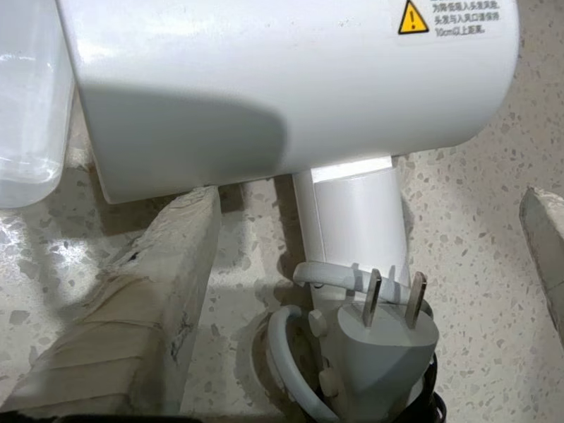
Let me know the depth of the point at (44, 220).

Looks like 14.0 centimeters.

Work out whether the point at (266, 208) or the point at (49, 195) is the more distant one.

I think the point at (266, 208).

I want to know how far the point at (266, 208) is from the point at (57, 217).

Roughly 6.6 centimeters in a straight line.

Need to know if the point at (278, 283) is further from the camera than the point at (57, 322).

Yes.

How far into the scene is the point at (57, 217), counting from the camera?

About 14.1 centimeters from the camera.

